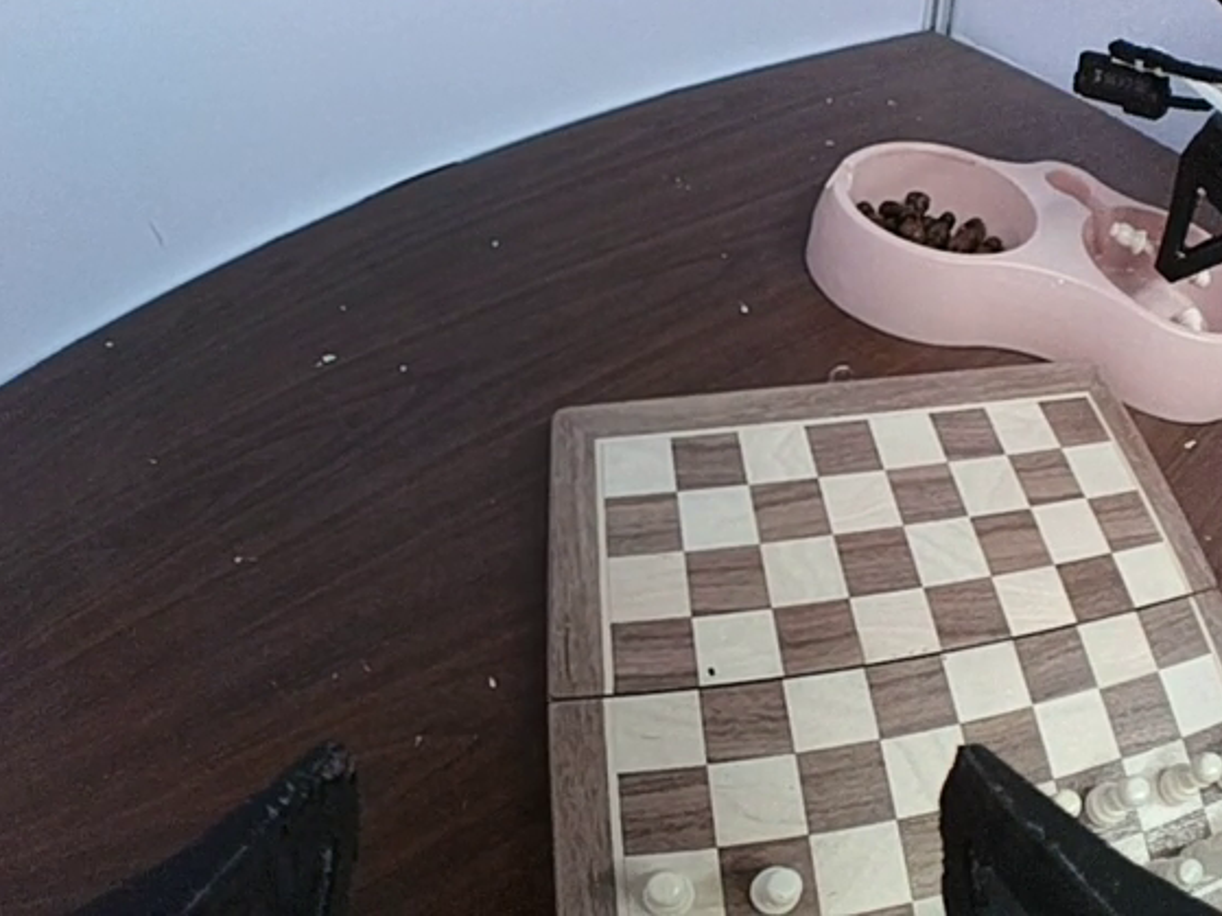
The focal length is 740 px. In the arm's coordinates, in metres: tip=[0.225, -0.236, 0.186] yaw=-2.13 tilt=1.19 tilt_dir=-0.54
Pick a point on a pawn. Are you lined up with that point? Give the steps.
Pawn: at (779, 888)
Where the gripper would land if lowered straight down: (676, 898)
Offset right in the image ≈ 0.033 m
Offset up in the image ≈ 0.003 m
Image right, in the arm's axes = (cos(yaw), sin(yaw)) = (cos(-2.13), sin(-2.13)) = (-0.531, -0.848)
Image up, in the arm's axes = (-sin(yaw), cos(yaw)) = (0.848, -0.531)
Move = offset right × image right + offset up × image up = 0.033 × (-0.531, -0.848) + 0.003 × (0.848, -0.531) = (-0.015, -0.030) m
Goal = tip + move = (0.225, -0.236) + (-0.015, -0.030) = (0.210, -0.266) m
Distance to move = √((-0.015)² + (-0.030)²) = 0.034 m
Lined up (within 0.02 m)? 0.034 ≥ 0.02, so no
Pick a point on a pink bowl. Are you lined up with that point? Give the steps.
Pink bowl: at (1065, 294)
Where the gripper would land if lowered straight down: (676, 898)
Offset right in the image ≈ 0.222 m
Offset up in the image ≈ 0.270 m
Image right, in the arm's axes = (cos(yaw), sin(yaw)) = (cos(-2.13), sin(-2.13)) = (-0.531, -0.848)
Image up, in the arm's axes = (-sin(yaw), cos(yaw)) = (0.848, -0.531)
Move = offset right × image right + offset up × image up = 0.222 × (-0.531, -0.848) + 0.270 × (0.848, -0.531) = (0.111, -0.332) m
Goal = tip + move = (0.225, -0.236) + (0.111, -0.332) = (0.336, -0.568) m
Distance to move = √(0.111² + (-0.332)²) = 0.350 m
Lined up (within 0.02 m)? 0.350 ≥ 0.02, so no
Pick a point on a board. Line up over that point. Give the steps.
Board: at (827, 586)
Where the gripper would land if lowered straight down: (676, 898)
Offset right in the image ≈ 0.061 m
Offset up in the image ≈ 0.116 m
Image right, in the arm's axes = (cos(yaw), sin(yaw)) = (cos(-2.13), sin(-2.13)) = (-0.531, -0.848)
Image up, in the arm's axes = (-sin(yaw), cos(yaw)) = (0.848, -0.531)
Move = offset right × image right + offset up × image up = 0.061 × (-0.531, -0.848) + 0.116 × (0.848, -0.531) = (0.066, -0.113) m
Goal = tip + move = (0.225, -0.236) + (0.066, -0.113) = (0.291, -0.349) m
Distance to move = √(0.066² + (-0.113)²) = 0.131 m
Lined up before the move (within 0.02 m)? 0.131 ≥ 0.02, so no
